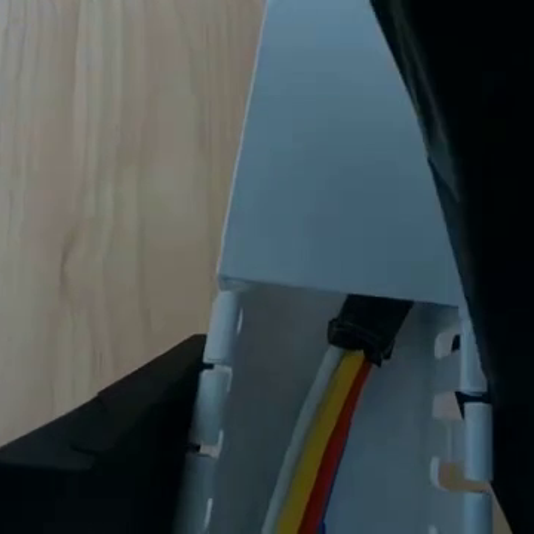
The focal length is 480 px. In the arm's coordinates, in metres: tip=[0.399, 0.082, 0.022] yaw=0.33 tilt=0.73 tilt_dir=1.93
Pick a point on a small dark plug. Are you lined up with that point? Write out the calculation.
Small dark plug: at (365, 327)
Where the gripper would land if lowered vertically: (339, 358)
Gap right in the image ≈ 0.006 m
Gap up in the image ≈ 0.006 m
Image right, in the arm's axes = (cos(yaw), sin(yaw)) = (cos(0.33), sin(0.33)) = (0.946, 0.324)
Image up, in the arm's axes = (-sin(yaw), cos(yaw)) = (-0.324, 0.946)
Move = gap right × image right + gap up × image up = 0.006 × (0.946, 0.324) + 0.006 × (-0.324, 0.946) = (0.004, 0.008) m
New position = tip + move = (0.399, 0.082) + (0.004, 0.008) = (0.403, 0.090) m
Length of the move = √(0.004² + 0.008²) = 0.009 m
Lined up (within 0.02 m)? 0.009 < 0.02, so yes
